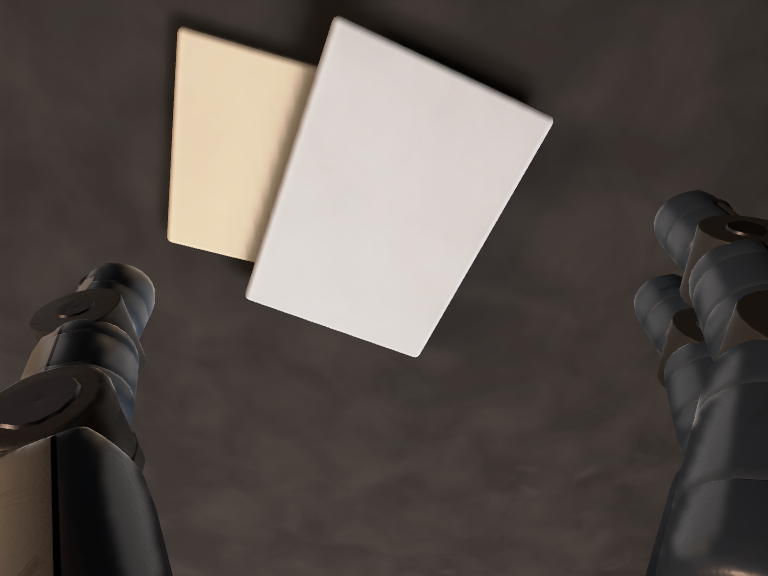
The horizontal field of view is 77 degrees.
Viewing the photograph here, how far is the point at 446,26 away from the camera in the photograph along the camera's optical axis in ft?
0.652

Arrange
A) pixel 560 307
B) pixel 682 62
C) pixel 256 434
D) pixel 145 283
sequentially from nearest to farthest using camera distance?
pixel 145 283, pixel 682 62, pixel 560 307, pixel 256 434

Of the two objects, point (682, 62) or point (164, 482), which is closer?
point (682, 62)

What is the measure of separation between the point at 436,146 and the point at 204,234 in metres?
0.122

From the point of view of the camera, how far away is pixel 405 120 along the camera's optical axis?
20.2 cm

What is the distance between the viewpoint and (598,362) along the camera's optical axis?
0.285 metres

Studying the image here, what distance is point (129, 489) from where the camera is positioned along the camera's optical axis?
6.7 centimetres

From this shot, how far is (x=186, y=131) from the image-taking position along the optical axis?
0.701ft

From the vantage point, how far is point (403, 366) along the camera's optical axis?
0.289 m

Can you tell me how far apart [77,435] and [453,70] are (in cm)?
18.0

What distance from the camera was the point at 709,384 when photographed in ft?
0.214

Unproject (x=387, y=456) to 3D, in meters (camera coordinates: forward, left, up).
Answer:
(0.328, -0.002, -0.116)

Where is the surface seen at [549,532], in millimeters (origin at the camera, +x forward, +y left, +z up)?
(368, -127, -188)

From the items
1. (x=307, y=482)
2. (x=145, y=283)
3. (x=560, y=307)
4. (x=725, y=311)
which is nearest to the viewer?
(x=725, y=311)

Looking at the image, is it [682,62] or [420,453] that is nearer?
[682,62]

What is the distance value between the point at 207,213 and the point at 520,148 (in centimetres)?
14.9

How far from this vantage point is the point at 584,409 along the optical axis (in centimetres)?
30.4

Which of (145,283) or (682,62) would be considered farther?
(682,62)

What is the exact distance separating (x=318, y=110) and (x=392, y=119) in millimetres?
31

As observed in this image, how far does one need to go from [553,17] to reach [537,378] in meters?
0.193

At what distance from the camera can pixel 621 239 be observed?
245mm

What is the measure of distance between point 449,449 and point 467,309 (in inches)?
4.42

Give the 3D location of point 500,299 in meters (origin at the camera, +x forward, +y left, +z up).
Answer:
(0.264, -0.064, -0.006)
